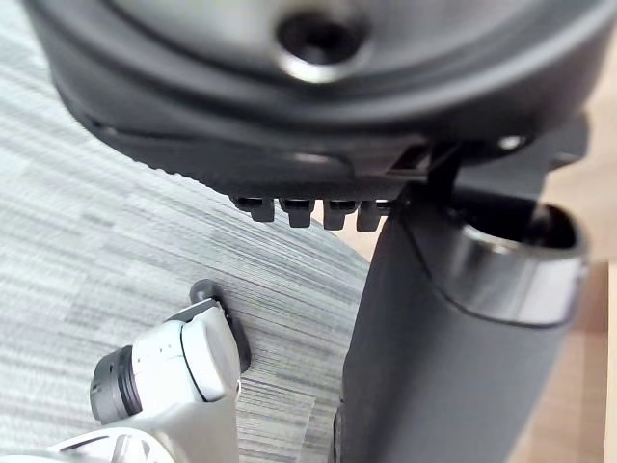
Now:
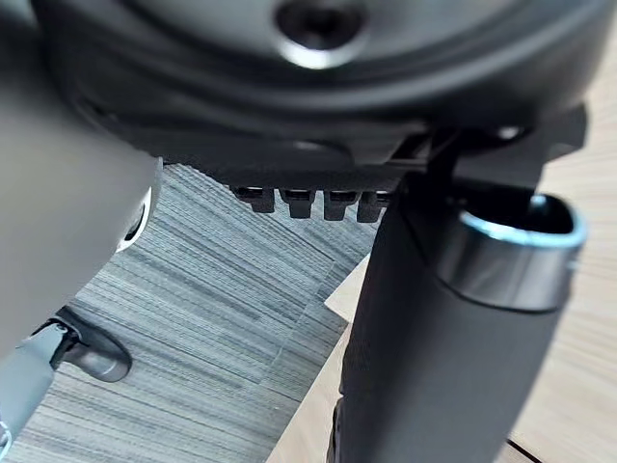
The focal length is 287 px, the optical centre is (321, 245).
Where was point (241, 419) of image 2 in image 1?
out of view
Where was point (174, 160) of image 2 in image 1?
on the gripper
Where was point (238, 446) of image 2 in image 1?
out of view
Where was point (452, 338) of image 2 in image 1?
moved
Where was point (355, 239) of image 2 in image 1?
[328, 365]
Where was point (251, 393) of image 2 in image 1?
out of view
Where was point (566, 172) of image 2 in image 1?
hidden
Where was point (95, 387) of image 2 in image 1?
out of view
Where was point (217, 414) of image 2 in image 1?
out of view
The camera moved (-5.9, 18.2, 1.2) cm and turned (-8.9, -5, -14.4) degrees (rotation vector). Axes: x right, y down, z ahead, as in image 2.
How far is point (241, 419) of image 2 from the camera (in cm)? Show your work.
Match in image 1: out of view, so can't triangulate
Depth by eye ≈ 62.9 cm
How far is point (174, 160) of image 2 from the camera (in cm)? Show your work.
Match in image 1: it moves with the camera, so can't triangulate
Depth by eye ≈ 6.9 cm
